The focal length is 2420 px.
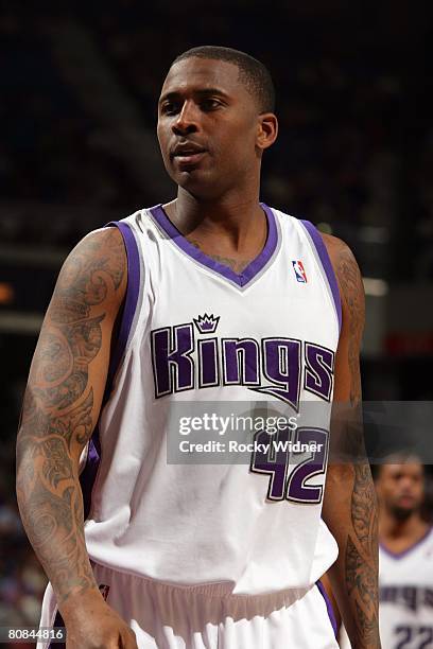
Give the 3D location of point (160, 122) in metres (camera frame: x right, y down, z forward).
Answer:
(-0.13, -0.48, 5.70)

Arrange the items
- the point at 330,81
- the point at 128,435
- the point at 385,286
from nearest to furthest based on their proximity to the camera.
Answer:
the point at 128,435 < the point at 385,286 < the point at 330,81

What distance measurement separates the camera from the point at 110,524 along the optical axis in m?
5.42

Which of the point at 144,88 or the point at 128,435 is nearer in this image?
the point at 128,435

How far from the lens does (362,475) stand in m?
6.18

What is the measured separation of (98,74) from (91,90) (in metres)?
0.68

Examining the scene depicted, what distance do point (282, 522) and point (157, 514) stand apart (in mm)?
318

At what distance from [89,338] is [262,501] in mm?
569

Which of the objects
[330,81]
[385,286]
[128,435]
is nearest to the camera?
[128,435]

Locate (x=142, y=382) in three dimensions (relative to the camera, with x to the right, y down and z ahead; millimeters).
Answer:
(-166, 130, 5437)

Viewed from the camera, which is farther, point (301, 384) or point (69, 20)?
point (69, 20)

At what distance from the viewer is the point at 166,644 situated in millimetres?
5398

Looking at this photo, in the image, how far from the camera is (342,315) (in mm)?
5984

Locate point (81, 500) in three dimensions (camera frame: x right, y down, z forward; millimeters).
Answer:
(-287, 373, 5141)

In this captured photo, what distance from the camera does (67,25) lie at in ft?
104

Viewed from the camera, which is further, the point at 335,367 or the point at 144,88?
the point at 144,88

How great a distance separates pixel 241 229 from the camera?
19.4 feet

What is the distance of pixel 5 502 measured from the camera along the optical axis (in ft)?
68.8

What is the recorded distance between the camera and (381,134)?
1117 inches

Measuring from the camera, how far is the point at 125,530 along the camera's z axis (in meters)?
5.41

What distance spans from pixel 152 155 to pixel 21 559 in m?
9.42

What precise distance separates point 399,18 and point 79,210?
712 cm

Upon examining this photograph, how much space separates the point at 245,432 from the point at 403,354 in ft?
62.4
